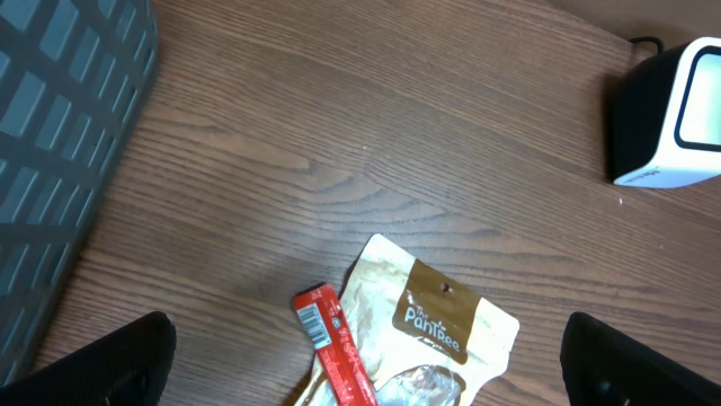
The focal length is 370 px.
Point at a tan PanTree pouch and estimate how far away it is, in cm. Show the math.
Location: (434, 336)
Endpoints: (343, 296), (484, 382)
Size in the image = √((484 − 343)² + (382 − 296)²) = 165 px
Real size ≈ 13.7 cm
Depth = focal length × real size ÷ size in the image = 370 × 13.7 ÷ 165 = 30.7 cm
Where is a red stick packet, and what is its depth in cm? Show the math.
Location: (317, 303)
Endpoints: (319, 357), (354, 343)
Size in the image = √((354 − 319)² + (357 − 343)²) = 38 px
Real size ≈ 2.9 cm
Depth = focal length × real size ÷ size in the image = 370 × 2.9 ÷ 38 = 28.2 cm
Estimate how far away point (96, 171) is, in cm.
23.1
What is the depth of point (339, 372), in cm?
27.2
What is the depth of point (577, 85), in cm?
37.8
